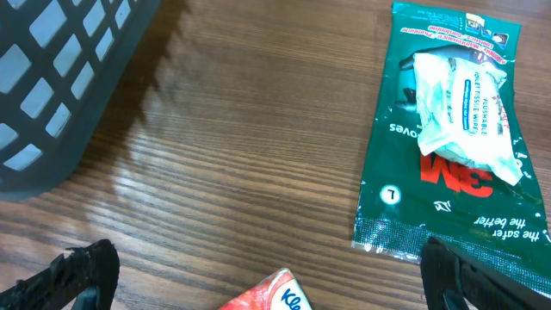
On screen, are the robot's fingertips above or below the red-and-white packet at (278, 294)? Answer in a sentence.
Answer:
The robot's fingertips appear above the red-and-white packet at (278, 294) in the image.
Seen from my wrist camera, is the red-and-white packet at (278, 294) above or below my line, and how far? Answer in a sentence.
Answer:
On the wrist cam picture, the red-and-white packet at (278, 294) is away from where the fingers aim, vertically, by 8.3 centimeters down.
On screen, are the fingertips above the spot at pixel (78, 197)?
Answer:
No.
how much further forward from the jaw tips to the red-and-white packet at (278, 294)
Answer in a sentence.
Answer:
The forward distance from the fingertips along the gripper's axis to the red-and-white packet at (278, 294) is 4.8 centimeters.
